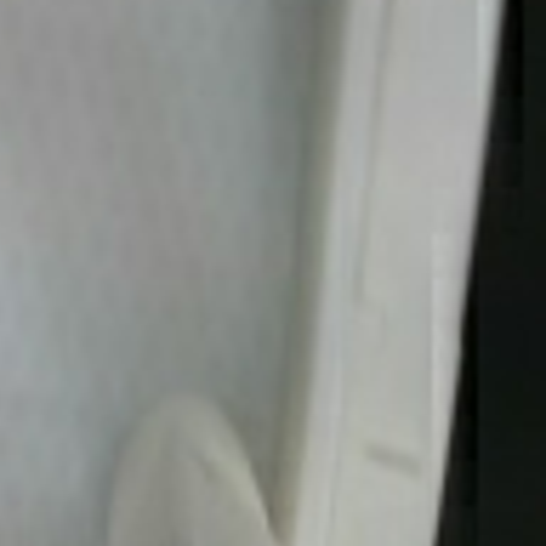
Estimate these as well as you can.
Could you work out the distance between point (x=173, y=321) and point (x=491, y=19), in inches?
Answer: They're about 2.9 in apart.
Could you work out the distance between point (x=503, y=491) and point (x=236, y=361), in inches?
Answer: They're about 2.6 in apart.
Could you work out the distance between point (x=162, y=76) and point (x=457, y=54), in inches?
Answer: They're about 2.4 in apart.
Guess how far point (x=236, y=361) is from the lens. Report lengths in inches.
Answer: It's roughly 7.7 in from the lens.
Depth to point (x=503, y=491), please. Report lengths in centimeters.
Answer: Approximately 21.1 cm.
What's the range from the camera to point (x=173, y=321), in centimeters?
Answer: Its depth is about 19.3 cm.
